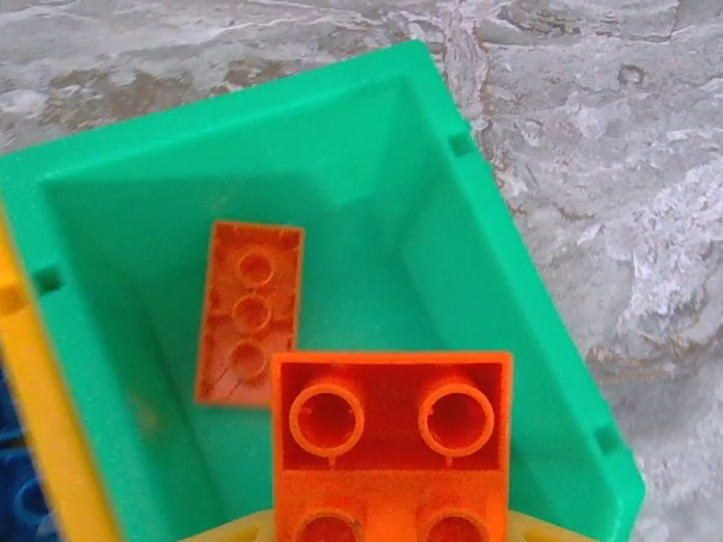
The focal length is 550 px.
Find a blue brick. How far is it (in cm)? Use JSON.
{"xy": [17, 520], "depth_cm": 17.0}
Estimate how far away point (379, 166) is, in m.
0.198
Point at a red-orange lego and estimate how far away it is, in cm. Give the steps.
Position in the image: (392, 441)
Opposite edges: (275, 513), (506, 513)
Apparent size = 506 - 275 = 231 px
Actual size ≈ 3.0 cm
Distance = focal length * actual size / apparent size = 550 * 3.0 / 231 = 7.1 cm
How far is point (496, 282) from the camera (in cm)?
15.4
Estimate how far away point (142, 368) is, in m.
0.161
